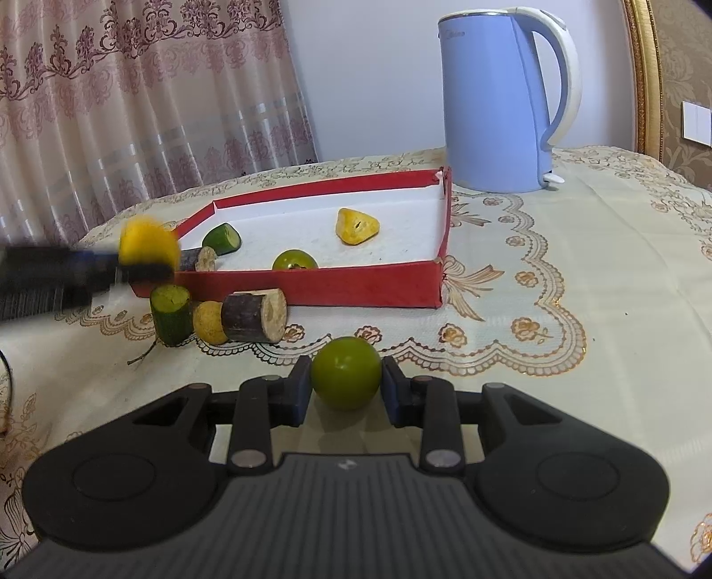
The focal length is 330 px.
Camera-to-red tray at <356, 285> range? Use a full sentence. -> The camera sees the red tray at <356, 285> at a depth of 216 mm.
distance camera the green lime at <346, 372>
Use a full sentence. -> Looking through the camera, the green lime at <346, 372> is about 128 mm away.
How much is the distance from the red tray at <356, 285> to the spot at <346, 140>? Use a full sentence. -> The actual distance between the red tray at <356, 285> and the spot at <346, 140> is close to 1208 mm.
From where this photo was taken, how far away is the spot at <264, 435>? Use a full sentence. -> In camera coordinates, the spot at <264, 435> has a depth of 66 mm.
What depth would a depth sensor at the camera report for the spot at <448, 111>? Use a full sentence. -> The spot at <448, 111> sits 377 mm from the camera.
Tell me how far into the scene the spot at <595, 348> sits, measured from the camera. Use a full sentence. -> From the lens, the spot at <595, 348> is about 155 mm away.
